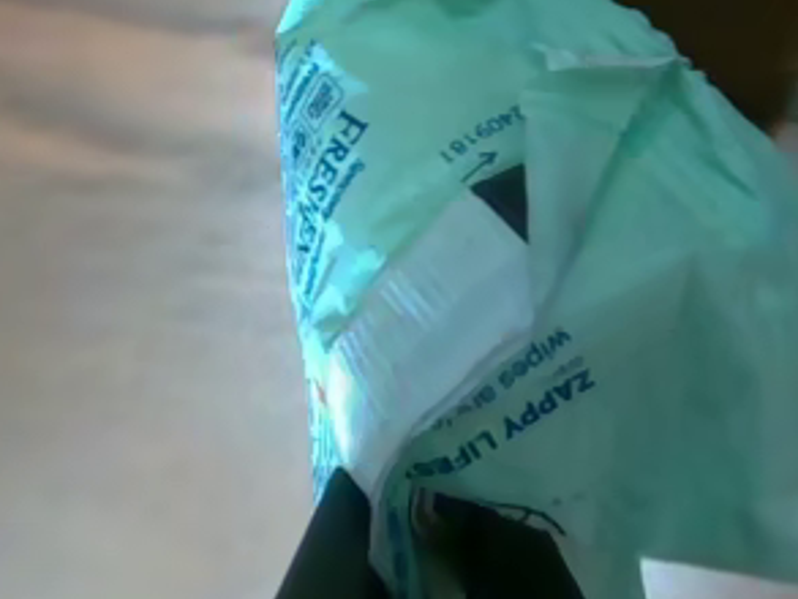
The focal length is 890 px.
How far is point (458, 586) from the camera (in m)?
0.07
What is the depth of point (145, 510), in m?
0.18
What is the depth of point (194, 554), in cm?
18.6
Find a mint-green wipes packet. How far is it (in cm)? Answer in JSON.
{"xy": [578, 336], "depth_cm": 7.4}
